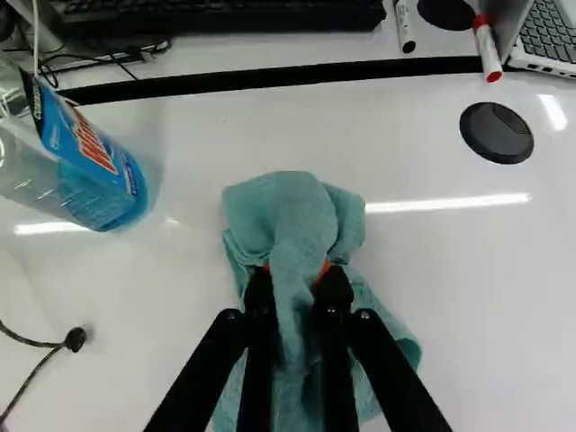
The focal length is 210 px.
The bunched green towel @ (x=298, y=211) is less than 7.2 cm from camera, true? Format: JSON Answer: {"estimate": false}
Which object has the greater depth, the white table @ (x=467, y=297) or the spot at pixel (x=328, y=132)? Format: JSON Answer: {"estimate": "spot at pixel (x=328, y=132)"}
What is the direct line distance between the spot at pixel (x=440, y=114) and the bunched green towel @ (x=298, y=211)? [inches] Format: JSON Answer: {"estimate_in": 9.8}
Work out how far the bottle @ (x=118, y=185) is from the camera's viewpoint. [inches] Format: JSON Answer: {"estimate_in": 7.4}
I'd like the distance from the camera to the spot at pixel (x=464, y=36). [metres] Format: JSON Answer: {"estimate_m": 0.295}
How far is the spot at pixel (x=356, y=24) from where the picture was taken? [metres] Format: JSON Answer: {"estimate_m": 0.284}
